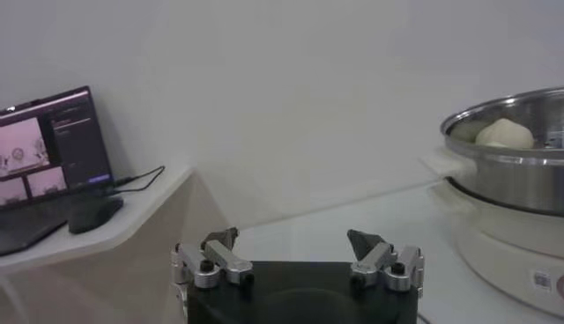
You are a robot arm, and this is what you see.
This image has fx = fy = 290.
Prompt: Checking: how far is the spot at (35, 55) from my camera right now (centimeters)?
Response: 67.4 centimeters

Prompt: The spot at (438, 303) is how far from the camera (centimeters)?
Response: 41.1 centimeters

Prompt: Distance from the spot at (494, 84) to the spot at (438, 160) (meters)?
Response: 0.422 meters

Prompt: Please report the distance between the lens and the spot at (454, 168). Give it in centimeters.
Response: 36.9 centimeters

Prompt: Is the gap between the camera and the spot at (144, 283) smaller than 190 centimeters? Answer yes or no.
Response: yes

